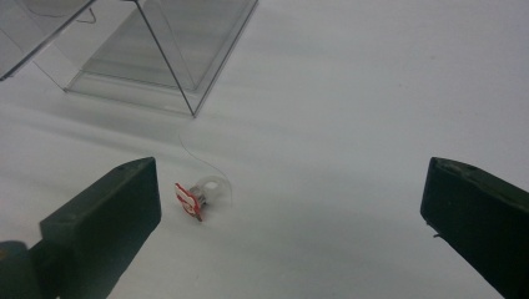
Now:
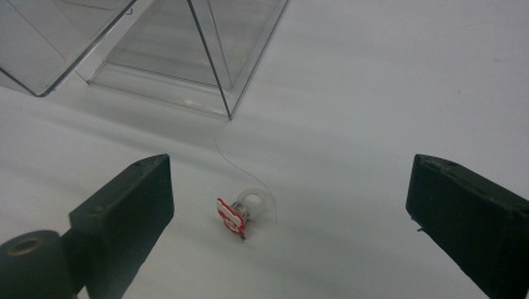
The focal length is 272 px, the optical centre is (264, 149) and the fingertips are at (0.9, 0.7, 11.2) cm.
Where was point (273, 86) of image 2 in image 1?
[234, 87]
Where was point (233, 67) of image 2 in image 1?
[196, 71]
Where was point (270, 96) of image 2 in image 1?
[231, 96]
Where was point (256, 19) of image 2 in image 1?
[219, 29]
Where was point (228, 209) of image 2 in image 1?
[184, 192]
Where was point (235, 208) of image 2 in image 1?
[192, 192]
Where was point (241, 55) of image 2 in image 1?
[204, 61]
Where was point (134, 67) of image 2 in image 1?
[107, 75]
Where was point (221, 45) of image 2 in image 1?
[180, 52]
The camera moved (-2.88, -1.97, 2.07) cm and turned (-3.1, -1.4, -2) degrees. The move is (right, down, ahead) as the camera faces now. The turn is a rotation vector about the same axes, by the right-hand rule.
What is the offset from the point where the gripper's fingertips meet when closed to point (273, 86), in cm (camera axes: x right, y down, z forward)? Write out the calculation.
Same point in image 1: (234, 87)
Lens distortion: small
With the camera's turn undone = (234, 87) rotated by (3.1, 1.4, 2) degrees = (243, 71)
Parallax in x = 243 - 273 = -30 px
Pixels from centre = 243 - 264 = -21 px
Depth = (focal length · move right - pixels from centre · move ahead) / parallax = (272 · (-2.88) - (-21) · 2.07) / (-30) = (-783.36 - (-43.47)) / (-30) = -739.89 / (-30) = 24.7 cm
Right of the camera = (x - centre x) · depth / focal length = (273 - 264) · 24.7 / 272 = 0.8 cm
Down from the camera = (y - centre y) · depth / focal length = (86 - 149) · 24.7 / 272 = -5.7 cm
Offset = (right, down, depth) - fingertips = (0.8, -5.7, 24.7) - (0.9, 0.7, 11.2) = (-0.1, -6.4, 13.5) cm
Between the fingers? no
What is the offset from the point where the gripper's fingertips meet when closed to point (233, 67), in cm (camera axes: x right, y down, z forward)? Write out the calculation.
Same point in image 1: (196, 71)
Lens distortion: small
With the camera's turn undone = (196, 71) rotated by (3.1, 1.4, 2) degrees = (205, 53)
Parallax in x = 205 - 233 = -28 px
Pixels from centre = 205 - 264 = -59 px
Depth = (focal length · move right - pixels from centre · move ahead) / parallax = (272 · (-2.88) - (-59) · 2.07) / (-28) = (-783.36 - (-122.13)) / (-28) = -661.23 / (-28) = 23.6 cm
Right of the camera = (x - centre x) · depth / focal length = (233 - 264) · 23.6 / 272 = -2.7 cm
Down from the camera = (y - centre y) · depth / focal length = (67 - 149) · 23.6 / 272 = -7.1 cm
Offset = (right, down, depth) - fingertips = (-2.7, -7.1, 23.6) - (0.9, 0.7, 11.2) = (-3.6, -7.8, 12.4) cm
Between the fingers? no
